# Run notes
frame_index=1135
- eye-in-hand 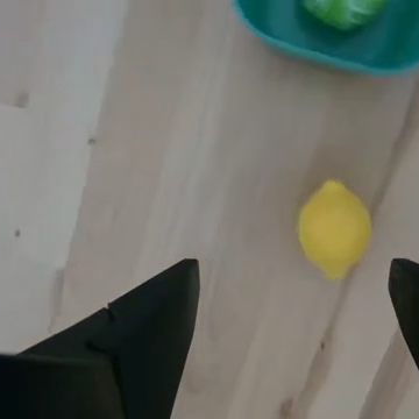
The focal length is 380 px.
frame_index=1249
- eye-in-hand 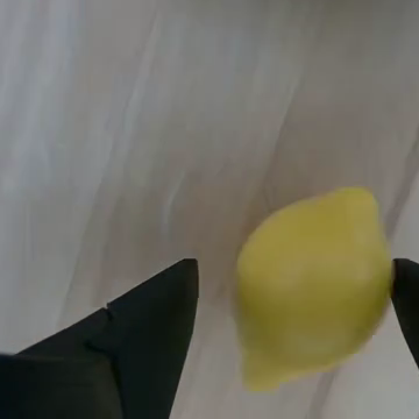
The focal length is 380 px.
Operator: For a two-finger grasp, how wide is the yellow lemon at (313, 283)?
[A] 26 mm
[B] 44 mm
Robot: B
